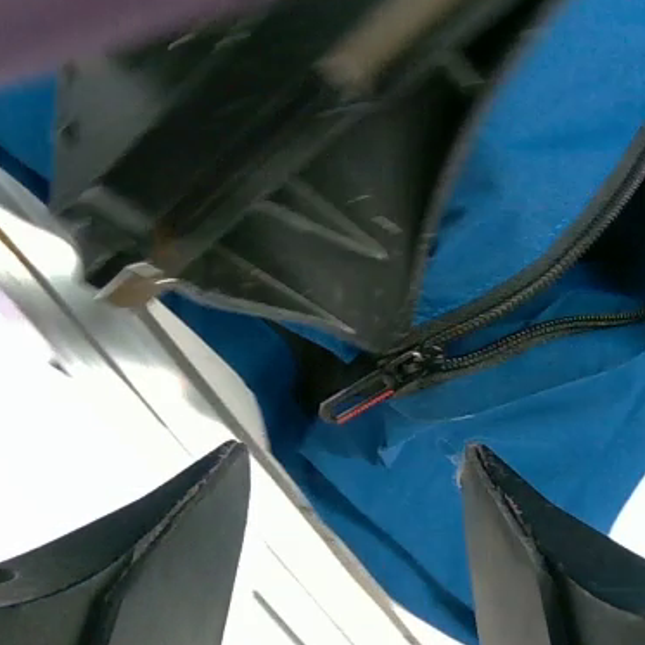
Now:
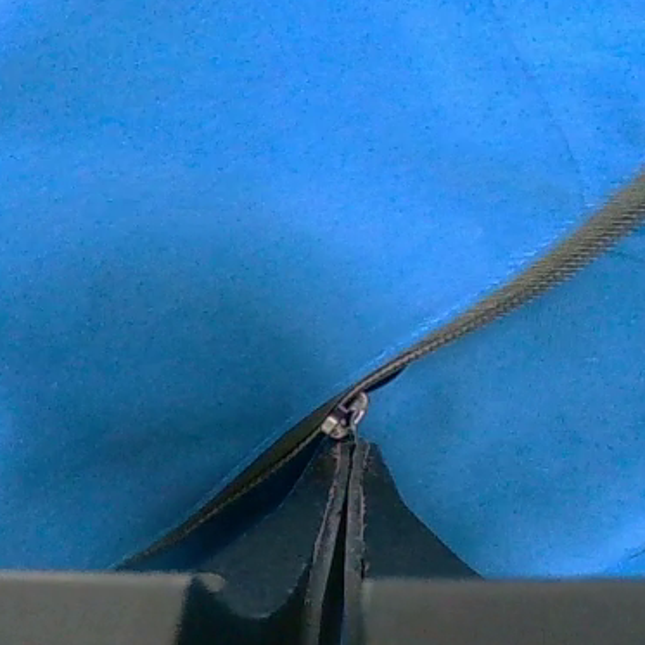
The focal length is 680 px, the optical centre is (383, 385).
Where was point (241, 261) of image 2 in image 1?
out of view
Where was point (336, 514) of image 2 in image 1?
on the gripper
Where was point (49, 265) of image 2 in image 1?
out of view
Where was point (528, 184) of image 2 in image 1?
out of view
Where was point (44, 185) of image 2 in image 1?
out of view
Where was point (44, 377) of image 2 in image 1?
out of view
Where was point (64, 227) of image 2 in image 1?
out of view
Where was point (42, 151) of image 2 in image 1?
out of view
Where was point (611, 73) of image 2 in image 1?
out of view
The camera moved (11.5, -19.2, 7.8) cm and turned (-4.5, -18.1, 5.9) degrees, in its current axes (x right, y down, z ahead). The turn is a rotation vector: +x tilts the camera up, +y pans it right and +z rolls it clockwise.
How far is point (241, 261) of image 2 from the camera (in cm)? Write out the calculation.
Match in image 1: out of view, so can't triangulate
Estimated depth ~ 15.0 cm
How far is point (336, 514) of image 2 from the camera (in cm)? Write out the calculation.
Match in image 1: it moves with the camera, so can't triangulate
Estimated depth ~ 10.5 cm
